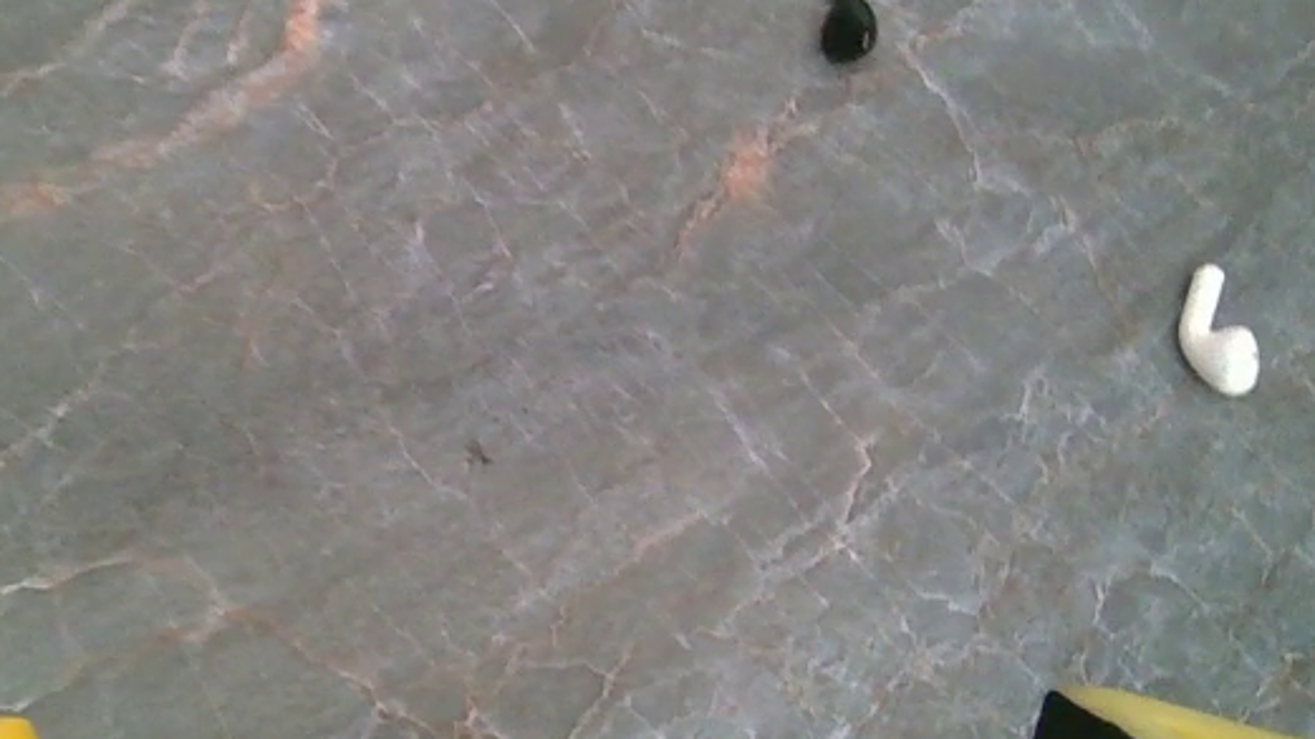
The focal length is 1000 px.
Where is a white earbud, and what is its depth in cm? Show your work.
Location: (1215, 341)
Opposite edges: (1188, 282), (1242, 394)
Apparent size = √((1242 − 1188)² + (394 − 282)²) = 124 px
True size ≈ 3.0 cm
Depth = focal length × true size / apparent size = 1000 × 3.0 / 124 = 24.2 cm
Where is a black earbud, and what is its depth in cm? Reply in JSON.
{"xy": [846, 16], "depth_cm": 25.2}
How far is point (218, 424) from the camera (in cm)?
20.4
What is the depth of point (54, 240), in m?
0.213
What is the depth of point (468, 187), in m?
0.231
